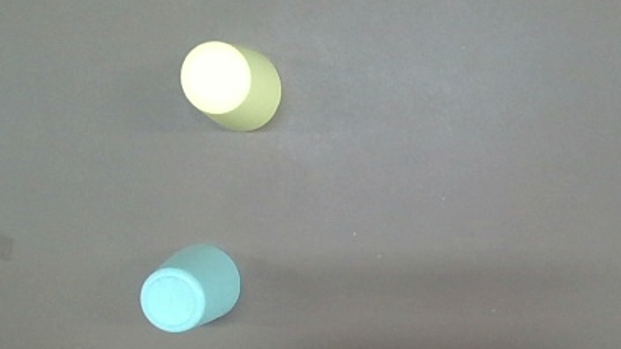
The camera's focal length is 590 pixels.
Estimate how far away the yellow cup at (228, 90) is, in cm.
49.4
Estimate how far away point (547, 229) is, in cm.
56.1
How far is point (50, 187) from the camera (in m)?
0.568
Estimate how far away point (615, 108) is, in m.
0.542
